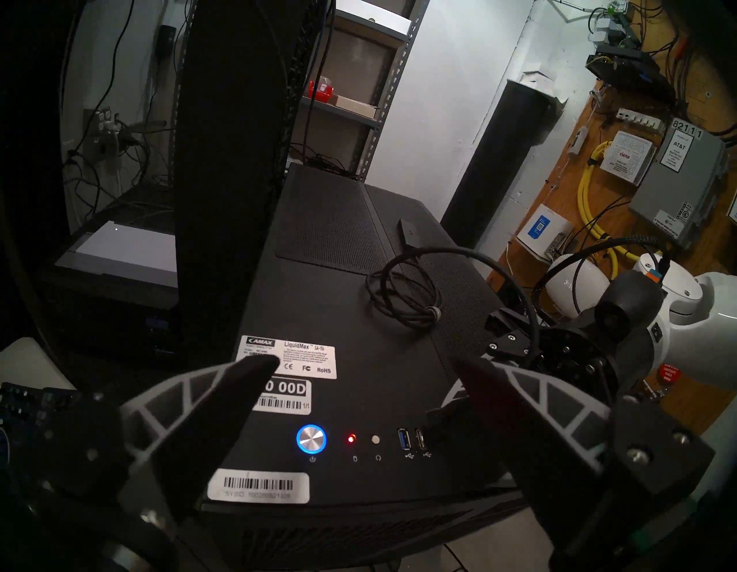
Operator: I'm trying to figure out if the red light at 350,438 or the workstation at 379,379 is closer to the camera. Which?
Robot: the red light
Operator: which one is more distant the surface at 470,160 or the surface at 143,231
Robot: the surface at 470,160
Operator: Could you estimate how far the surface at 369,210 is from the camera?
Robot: 517 millimetres
